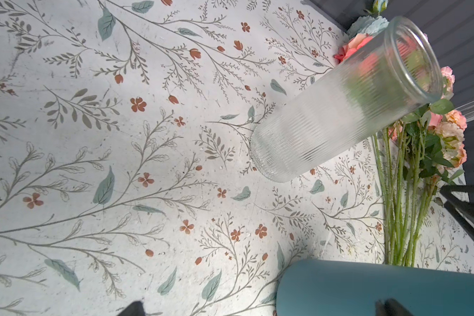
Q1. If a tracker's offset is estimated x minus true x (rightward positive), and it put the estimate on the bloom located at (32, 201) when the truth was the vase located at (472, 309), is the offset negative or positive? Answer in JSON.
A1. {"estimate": "negative"}

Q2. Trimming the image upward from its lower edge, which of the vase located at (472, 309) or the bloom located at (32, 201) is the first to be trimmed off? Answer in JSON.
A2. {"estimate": "the vase"}

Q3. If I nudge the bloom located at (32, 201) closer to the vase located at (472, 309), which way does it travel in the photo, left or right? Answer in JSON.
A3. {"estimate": "right"}

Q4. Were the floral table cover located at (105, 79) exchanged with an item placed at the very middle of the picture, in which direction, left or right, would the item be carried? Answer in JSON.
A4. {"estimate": "left"}

